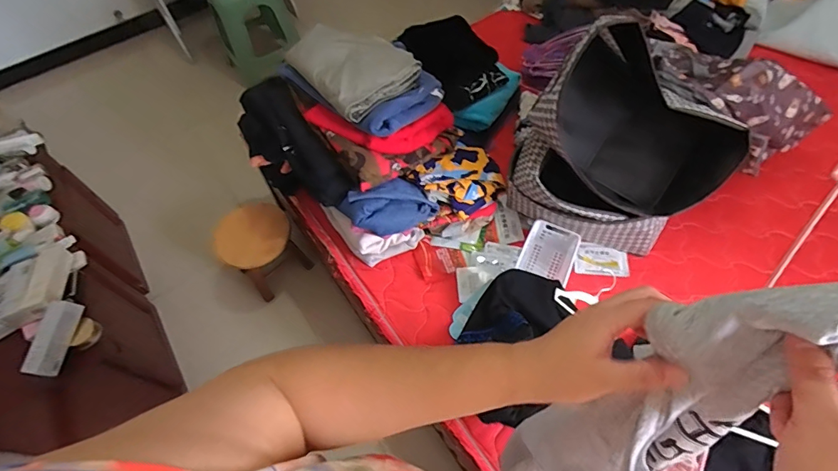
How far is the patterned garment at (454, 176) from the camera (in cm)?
124.6
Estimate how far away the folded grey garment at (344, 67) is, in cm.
119.0
